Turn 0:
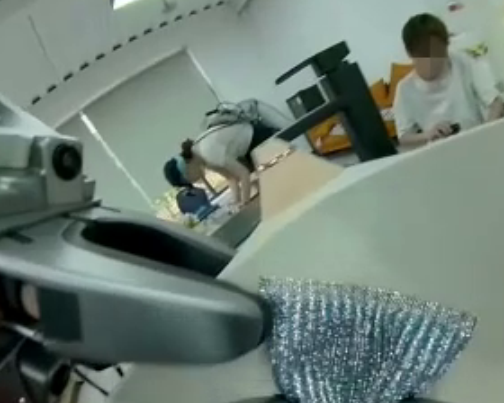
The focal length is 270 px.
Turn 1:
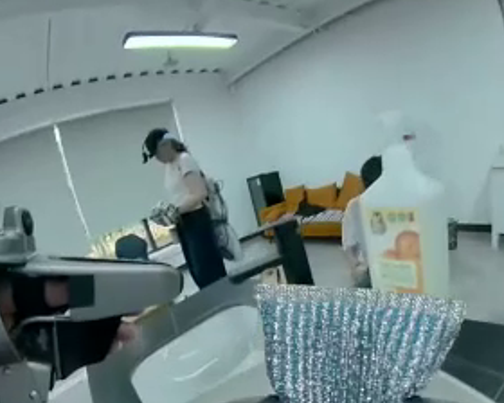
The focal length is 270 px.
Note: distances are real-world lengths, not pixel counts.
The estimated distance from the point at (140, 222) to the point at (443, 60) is 411 centimeters.
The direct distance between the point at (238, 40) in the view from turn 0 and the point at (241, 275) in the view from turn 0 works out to 459 centimeters.
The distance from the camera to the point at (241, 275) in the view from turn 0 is 10 centimeters.
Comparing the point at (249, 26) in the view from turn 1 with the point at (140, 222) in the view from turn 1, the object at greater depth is the point at (140, 222) in the view from turn 1.
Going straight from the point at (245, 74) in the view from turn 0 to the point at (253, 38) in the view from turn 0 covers 59 centimeters.
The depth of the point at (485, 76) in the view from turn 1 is 186 centimeters.
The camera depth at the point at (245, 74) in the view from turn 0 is 407 centimeters.
